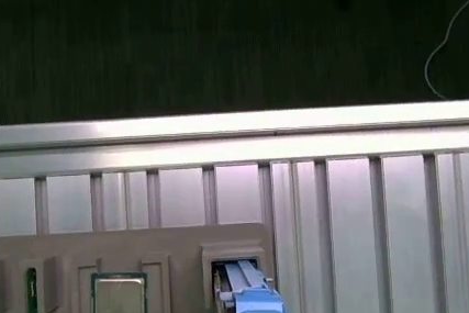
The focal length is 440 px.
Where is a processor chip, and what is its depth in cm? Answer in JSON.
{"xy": [119, 308], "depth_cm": 28.3}
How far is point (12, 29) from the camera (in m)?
1.108
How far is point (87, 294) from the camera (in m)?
0.286
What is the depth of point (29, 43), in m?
1.107
